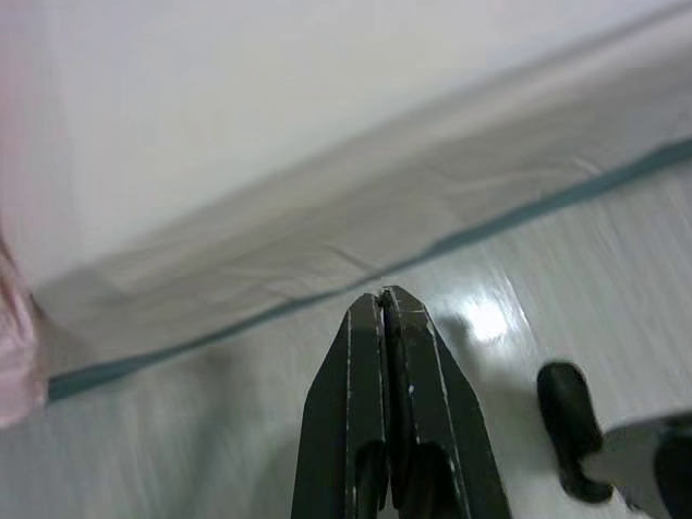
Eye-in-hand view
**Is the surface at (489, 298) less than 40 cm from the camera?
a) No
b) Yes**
a

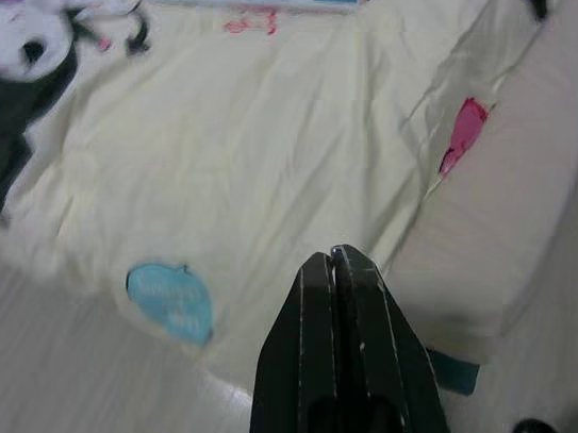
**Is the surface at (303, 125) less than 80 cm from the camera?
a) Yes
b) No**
a

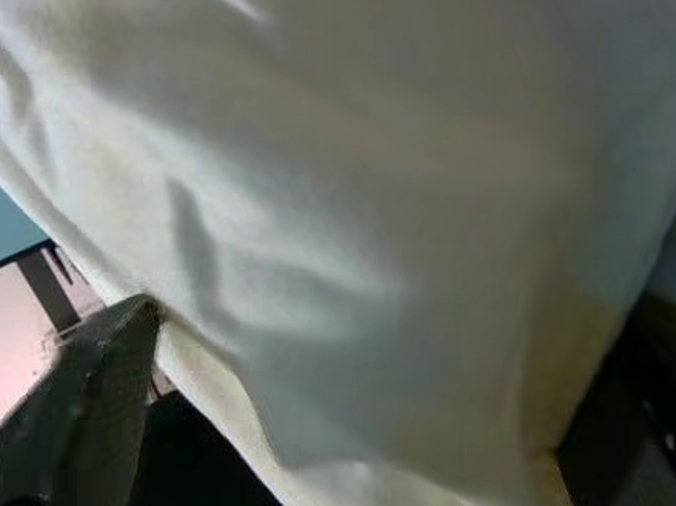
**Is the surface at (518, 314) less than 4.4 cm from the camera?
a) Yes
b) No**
b

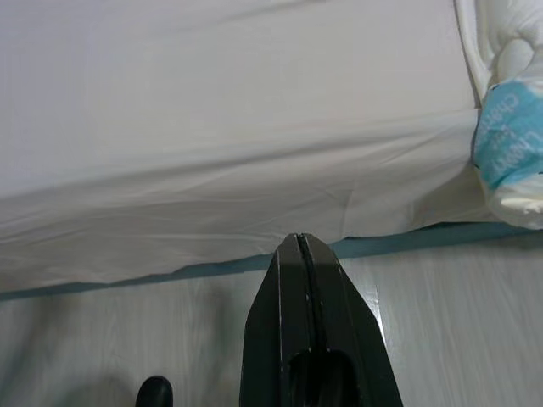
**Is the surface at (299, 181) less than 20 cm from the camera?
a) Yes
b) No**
b

